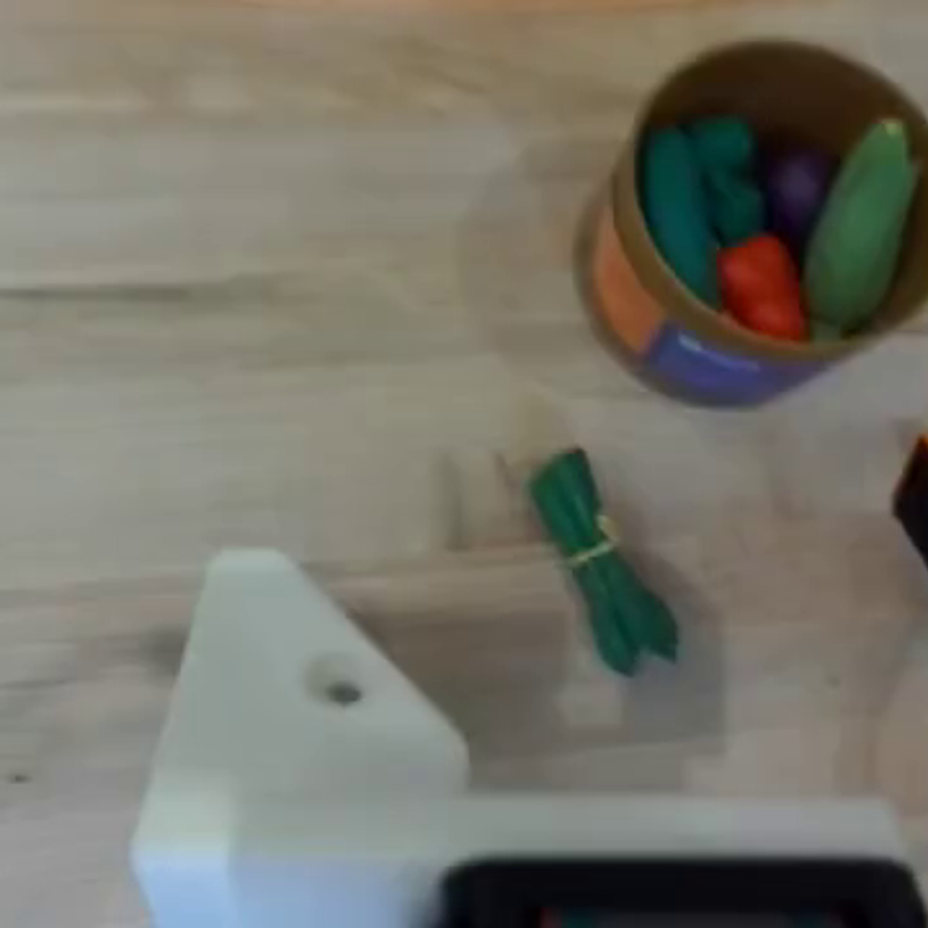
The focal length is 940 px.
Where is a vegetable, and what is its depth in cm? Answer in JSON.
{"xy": [601, 555], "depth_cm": 42.1}
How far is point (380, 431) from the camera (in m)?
0.439
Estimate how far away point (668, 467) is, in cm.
44.9
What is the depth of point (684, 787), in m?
0.401
